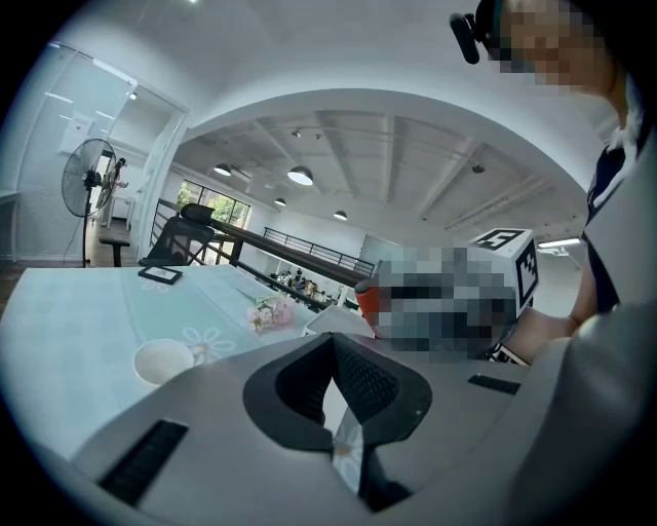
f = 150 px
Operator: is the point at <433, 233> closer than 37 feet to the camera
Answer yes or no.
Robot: Yes.
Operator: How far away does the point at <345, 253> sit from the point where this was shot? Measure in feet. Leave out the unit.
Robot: 21.1
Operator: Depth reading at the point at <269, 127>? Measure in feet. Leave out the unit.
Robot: 10.1
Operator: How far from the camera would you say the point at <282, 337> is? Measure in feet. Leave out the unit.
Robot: 1.5
